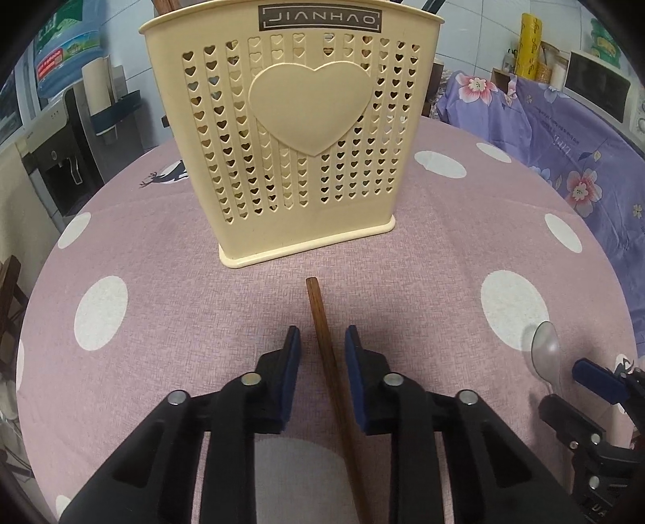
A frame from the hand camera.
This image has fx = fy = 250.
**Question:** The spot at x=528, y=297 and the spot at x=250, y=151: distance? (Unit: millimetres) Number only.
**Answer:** 214

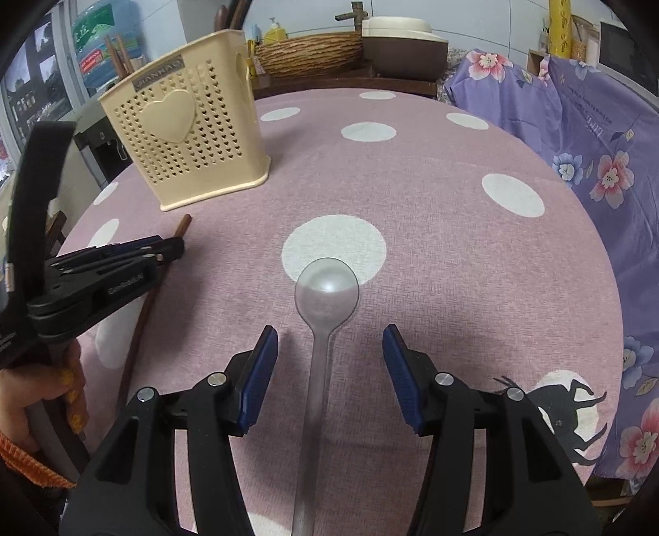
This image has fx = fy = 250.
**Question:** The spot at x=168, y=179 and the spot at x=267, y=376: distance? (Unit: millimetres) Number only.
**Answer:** 226

